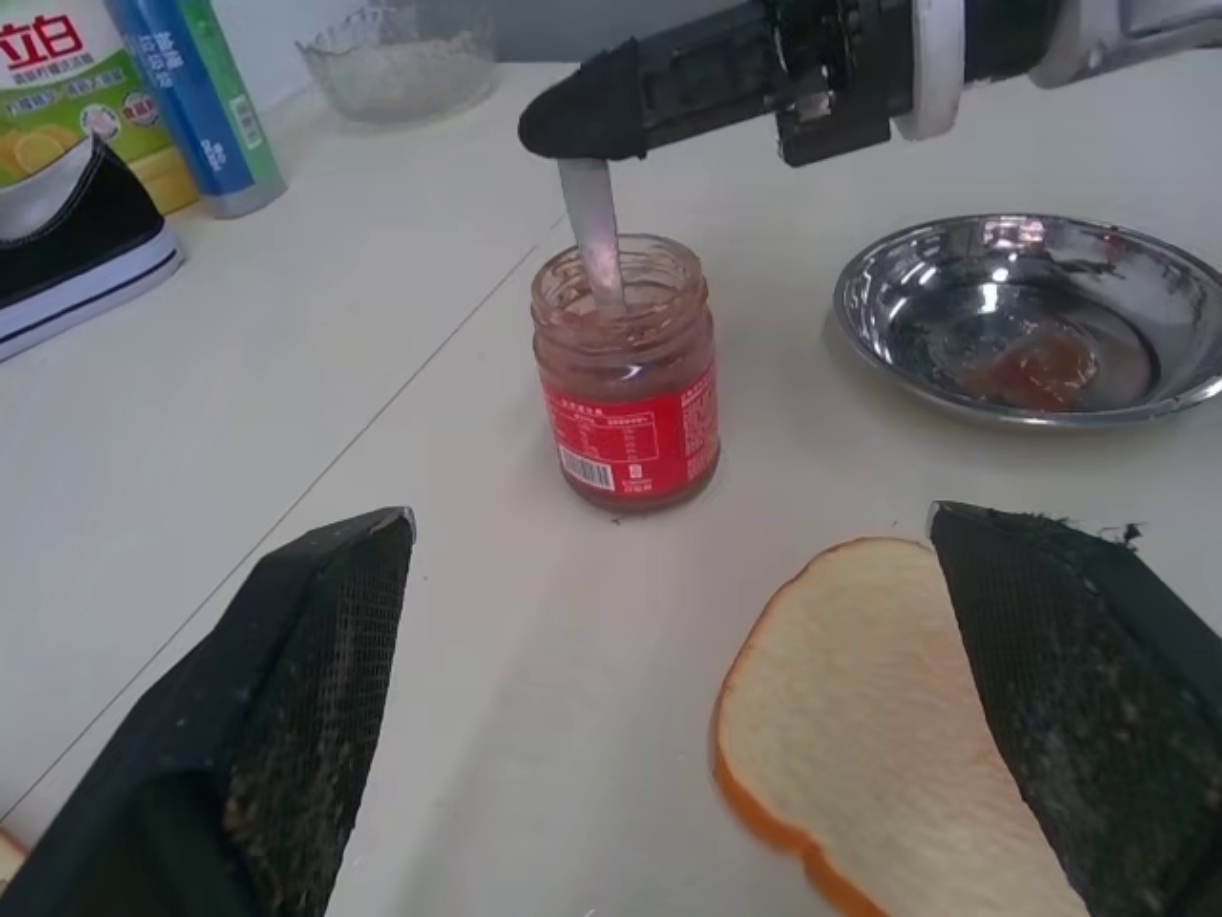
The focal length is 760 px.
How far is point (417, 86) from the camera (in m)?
0.57
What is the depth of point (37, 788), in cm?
21.8
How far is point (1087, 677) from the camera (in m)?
0.07
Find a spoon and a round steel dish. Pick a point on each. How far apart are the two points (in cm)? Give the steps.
Spoon: pixel (594, 224), depth ≈ 22.0 cm
Round steel dish: pixel (1148, 316), depth ≈ 28.1 cm
Difference in the image plane ≈ 20.8 cm
Depth difference = 28.1 - 22.0 = 6.1 cm
Straight-line distance = √(difference in the image plane² + depth difference²) = √(20.8² + 6.1²) = 21.7 cm
